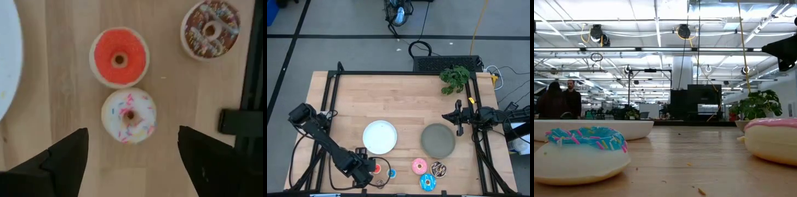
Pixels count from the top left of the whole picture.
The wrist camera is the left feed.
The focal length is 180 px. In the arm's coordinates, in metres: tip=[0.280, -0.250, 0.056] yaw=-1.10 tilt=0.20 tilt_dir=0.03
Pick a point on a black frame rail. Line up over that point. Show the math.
Black frame rail: pixel (256, 60)
Spot straight below the gripper: (123, 116)
Offset right in the picture ≈ 0.128 m
Offset up in the picture ≈ 0.046 m
Picture right, in the arm's axes = (cos(yaw), sin(yaw)) = (cos(-1.10), sin(-1.10)) = (0.454, -0.891)
Picture up, in the arm's axes = (-sin(yaw), cos(yaw)) = (0.891, 0.454)
Move = offset right * picture right + offset up * picture up = 0.128 * (0.454, -0.891) + 0.046 * (0.891, 0.454) = (0.099, -0.093) m
Target = tip + move = (0.280, -0.250) + (0.099, -0.093) = (0.379, -0.343) m
Length of the move = sqrt(0.099^2 + (-0.093)^2) = 0.136 m
Lined up before moving (within 0.02 m)? 0.136 >= 0.02, so no
